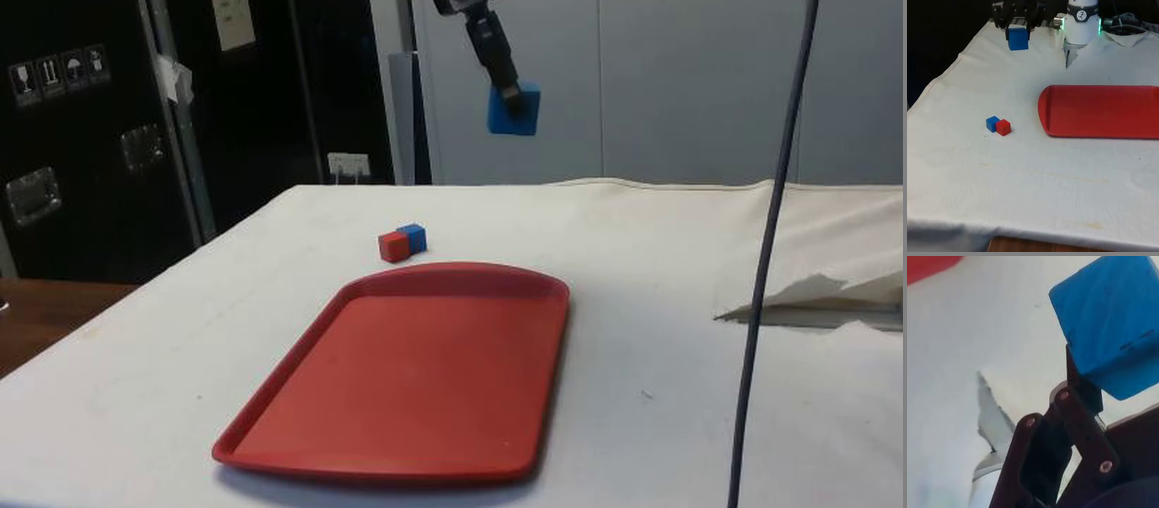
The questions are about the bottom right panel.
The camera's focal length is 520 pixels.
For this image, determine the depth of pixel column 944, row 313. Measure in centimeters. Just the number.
47.8
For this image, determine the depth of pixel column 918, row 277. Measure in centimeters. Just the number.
43.0
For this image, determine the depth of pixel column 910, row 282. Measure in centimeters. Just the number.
43.2
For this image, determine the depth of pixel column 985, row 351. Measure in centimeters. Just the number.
52.7
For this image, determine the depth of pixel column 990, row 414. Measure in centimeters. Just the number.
61.3
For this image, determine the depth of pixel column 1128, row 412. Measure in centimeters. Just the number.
66.7
